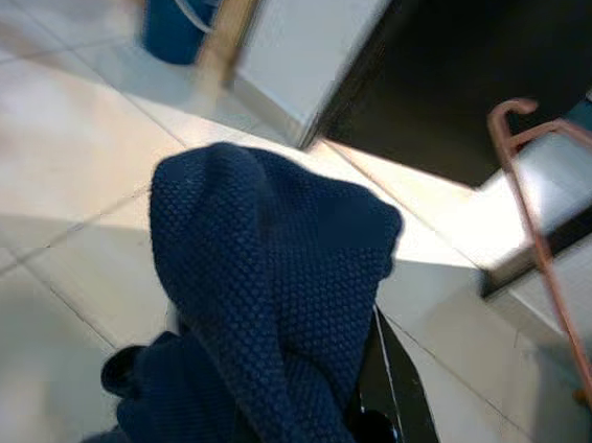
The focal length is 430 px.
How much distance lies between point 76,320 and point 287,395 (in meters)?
0.919

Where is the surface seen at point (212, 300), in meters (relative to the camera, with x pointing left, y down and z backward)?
(0.013, 0.012, -0.067)

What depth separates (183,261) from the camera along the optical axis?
0.074 m

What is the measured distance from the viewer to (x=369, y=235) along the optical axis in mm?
85

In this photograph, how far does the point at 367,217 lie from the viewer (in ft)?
0.294

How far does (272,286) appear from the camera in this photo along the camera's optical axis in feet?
0.233

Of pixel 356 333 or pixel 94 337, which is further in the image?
pixel 94 337

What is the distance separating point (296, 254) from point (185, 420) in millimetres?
54

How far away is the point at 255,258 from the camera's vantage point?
6.9 cm

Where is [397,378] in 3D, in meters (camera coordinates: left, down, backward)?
(-0.018, 0.029, -0.077)

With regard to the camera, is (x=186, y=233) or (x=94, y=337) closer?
(x=186, y=233)

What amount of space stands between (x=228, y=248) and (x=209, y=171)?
2.3 cm

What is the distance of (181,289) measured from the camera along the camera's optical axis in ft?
0.241

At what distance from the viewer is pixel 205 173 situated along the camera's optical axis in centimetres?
8.5

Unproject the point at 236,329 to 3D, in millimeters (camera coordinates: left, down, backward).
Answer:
(9, 16, -65)

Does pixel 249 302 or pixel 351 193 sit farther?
pixel 351 193

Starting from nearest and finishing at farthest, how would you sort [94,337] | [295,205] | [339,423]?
[339,423]
[295,205]
[94,337]

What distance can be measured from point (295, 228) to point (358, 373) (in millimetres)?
30

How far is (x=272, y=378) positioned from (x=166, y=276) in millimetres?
28

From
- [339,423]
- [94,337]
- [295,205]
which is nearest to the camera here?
[339,423]

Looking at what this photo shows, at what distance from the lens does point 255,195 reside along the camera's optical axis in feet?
0.276

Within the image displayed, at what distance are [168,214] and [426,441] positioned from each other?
0.058 m

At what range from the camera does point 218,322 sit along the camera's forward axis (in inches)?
2.59
